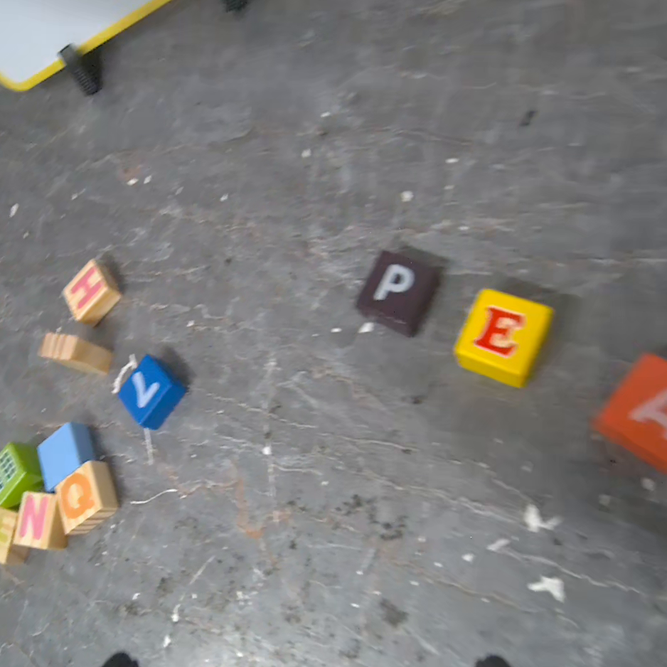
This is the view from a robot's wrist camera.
If the robot finishes with the blue cube located at x=149, y=395 and moves on to the green block located at x=12, y=475, is its sideways motion in the image to the left or right? Answer in JSON.
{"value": "left"}
Should a centred tool travel towards or away from the left side of the frame to grab the green block located at x=12, y=475? Answer in JSON.
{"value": "towards"}
Of the right or left border of the picture, which does the blue cube located at x=149, y=395 sit away from? Answer in JSON.
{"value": "right"}
